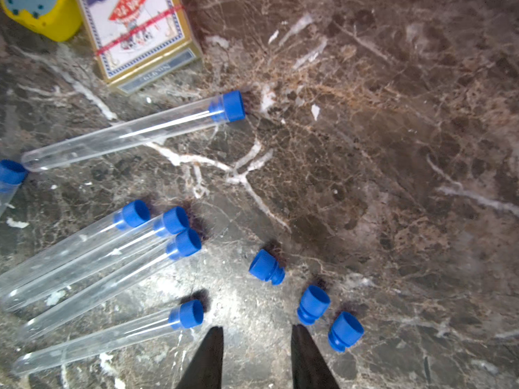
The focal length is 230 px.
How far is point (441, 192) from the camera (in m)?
0.137
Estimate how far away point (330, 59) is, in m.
0.139
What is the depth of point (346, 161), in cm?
14.3
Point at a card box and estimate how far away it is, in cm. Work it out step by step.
Location: (136, 35)
Edge pixels: (93, 46), (184, 10)
Size in the image = √((184 - 93)² + (46 - 10)²) = 98 px
Physical size ≈ 5.9 cm
Depth = focal length × physical size / size in the image = 230 × 5.9 / 98 = 13.8 cm
